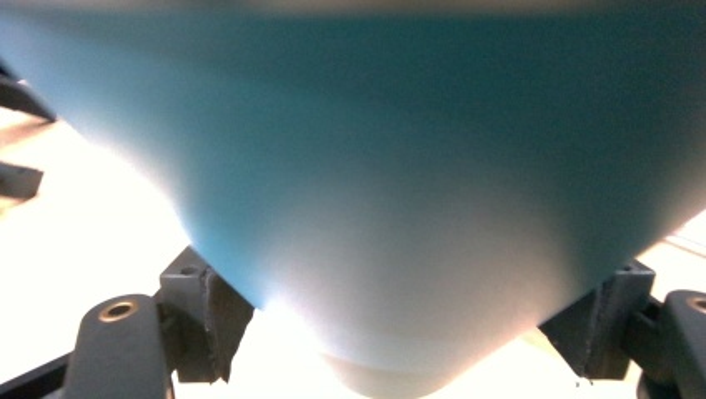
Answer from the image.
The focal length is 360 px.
### Compared with point column 35, row 273, is point column 89, row 180 farther from the camera?
[A] Yes [B] No
A

### Range to point column 149, row 288?
[A] 60 millimeters [B] 109 millimeters [C] 350 millimeters [D] 195 millimeters
D

### closest to cam between point column 693, row 285 and point column 62, row 241?
[A] point column 62, row 241 [B] point column 693, row 285
B

### what is distance of point column 69, row 286 to the camera
[A] 200 millimeters [B] 106 millimeters
A

### is point column 107, row 251 further away than 100 millimeters from cam
[A] Yes [B] No
A

### what is distance between point column 69, row 286 and point column 693, row 285
[A] 495 millimeters [B] 328 millimeters
B

### For the log: distance between point column 89, row 180 and point column 62, row 241?
[A] 53 millimeters [B] 28 millimeters
A

